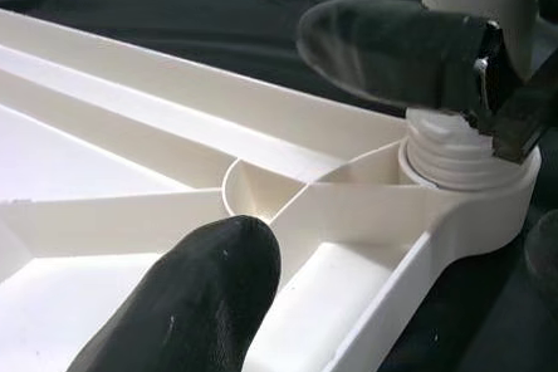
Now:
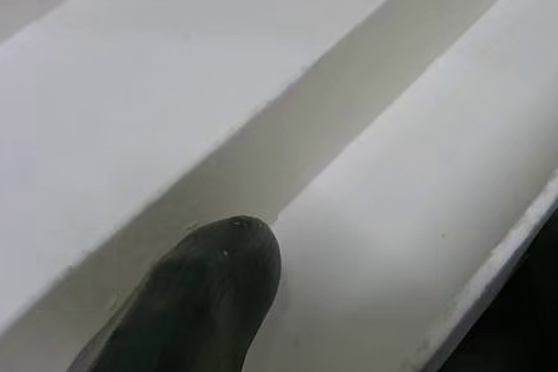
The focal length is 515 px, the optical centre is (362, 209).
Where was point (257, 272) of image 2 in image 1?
on the gripper
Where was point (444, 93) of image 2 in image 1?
hidden
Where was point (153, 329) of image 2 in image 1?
on the gripper
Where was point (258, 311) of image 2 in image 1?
on the gripper
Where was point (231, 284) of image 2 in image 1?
on the gripper
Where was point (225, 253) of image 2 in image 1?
on the gripper
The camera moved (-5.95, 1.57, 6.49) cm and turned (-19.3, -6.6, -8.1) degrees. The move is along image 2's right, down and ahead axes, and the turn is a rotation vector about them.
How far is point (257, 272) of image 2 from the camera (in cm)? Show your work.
Match in image 1: it moves with the camera, so can't triangulate
Estimated depth ≈ 8.7 cm
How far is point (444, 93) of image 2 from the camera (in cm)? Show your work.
Match in image 1: hidden, so can't triangulate
Estimated depth ≈ 14.6 cm
